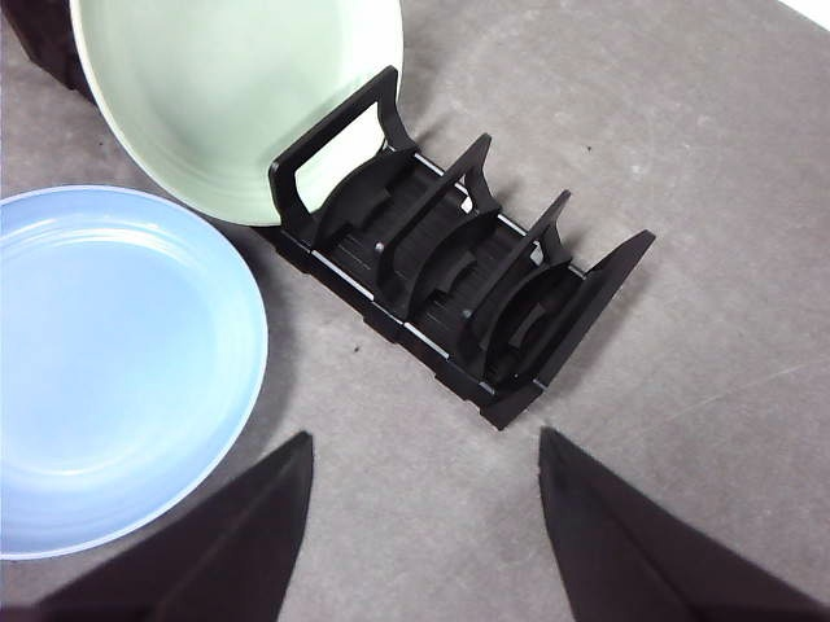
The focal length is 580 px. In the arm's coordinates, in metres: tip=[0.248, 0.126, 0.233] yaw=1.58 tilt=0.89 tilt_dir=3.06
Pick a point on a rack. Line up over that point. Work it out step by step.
Rack: at (455, 287)
Where the gripper would land: (379, 561)
Offset right in the picture: about 0.040 m
Offset up in the picture: about 0.158 m
Picture right, in the arm's axes = (cos(yaw), sin(yaw)) = (cos(1.58), sin(1.58)) = (-0.009, 1.000)
Picture up, in the arm's axes = (-sin(yaw), cos(yaw)) = (-1.000, -0.009)
Move = offset right * picture right + offset up * picture up = 0.040 * (-0.009, 1.000) + 0.158 * (-1.000, -0.009) = (-0.158, 0.039) m
Goal = tip + move = (0.248, 0.126) + (-0.158, 0.039) = (0.090, 0.165) m
Distance to move = sqrt((-0.158)^2 + 0.039^2) = 0.163 m
Lined up before moving (within 0.02 m)? 0.163 >= 0.02, so no
